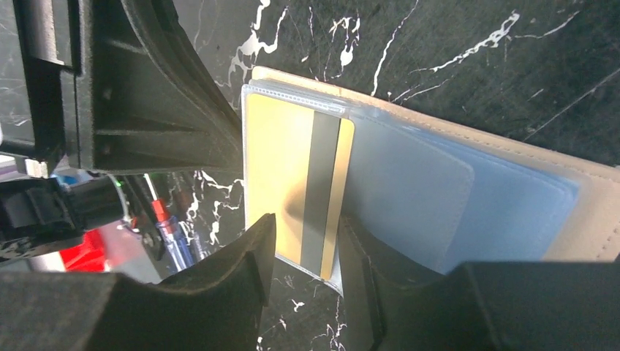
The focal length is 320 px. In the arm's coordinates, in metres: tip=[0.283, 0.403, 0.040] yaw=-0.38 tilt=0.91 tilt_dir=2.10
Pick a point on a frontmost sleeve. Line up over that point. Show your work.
Frontmost sleeve: pixel (409, 198)
Where the gripper would land: (303, 211)
Error right in the picture ≈ 0.049 m
Error up in the picture ≈ 0.020 m
Picture right, in the arm's axes = (cos(yaw), sin(yaw)) = (cos(-0.38), sin(-0.38)) = (0.929, -0.371)
Picture up, in the arm's axes = (-sin(yaw), cos(yaw)) = (0.371, 0.929)
Move = error right * picture right + error up * picture up = 0.049 * (0.929, -0.371) + 0.020 * (0.371, 0.929) = (0.053, 0.000) m
Goal = tip + move = (0.283, 0.403) + (0.053, 0.000) = (0.336, 0.403) m
Length of the move = sqrt(0.053^2 + 0.000^2) = 0.053 m
Already lined up (within 0.02 m)? 0.053 >= 0.02, so no
